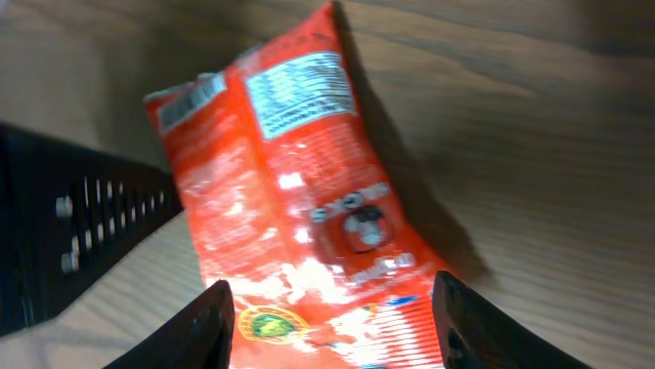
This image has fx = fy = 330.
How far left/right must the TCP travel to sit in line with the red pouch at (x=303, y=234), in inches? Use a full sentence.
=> The sideways correction needed to align the end effector with the red pouch is 0.3 inches left.
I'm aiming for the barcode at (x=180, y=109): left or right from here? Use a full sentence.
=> To bring the tool in line with the barcode at (x=180, y=109), nudge it left.
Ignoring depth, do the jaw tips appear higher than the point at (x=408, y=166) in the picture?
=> No.
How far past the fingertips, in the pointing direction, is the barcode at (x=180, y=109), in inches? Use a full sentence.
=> The along-axis distance from the fingertips to the barcode at (x=180, y=109) works out to 3.4 inches.
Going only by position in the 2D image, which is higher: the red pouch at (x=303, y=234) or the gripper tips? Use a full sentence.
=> The red pouch at (x=303, y=234) is higher in the 2D image.
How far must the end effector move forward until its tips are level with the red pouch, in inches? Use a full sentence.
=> Looking down the gripper's axis, the fingertips are behind the red pouch by 1.7 inches.
